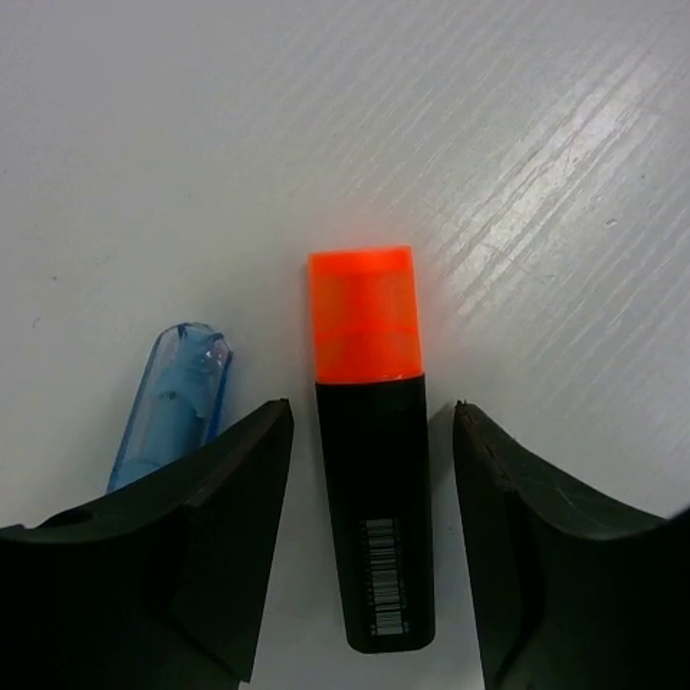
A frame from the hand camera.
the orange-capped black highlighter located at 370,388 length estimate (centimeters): 10.2
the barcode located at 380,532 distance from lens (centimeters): 13.8
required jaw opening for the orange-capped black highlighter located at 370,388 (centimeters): 2.5
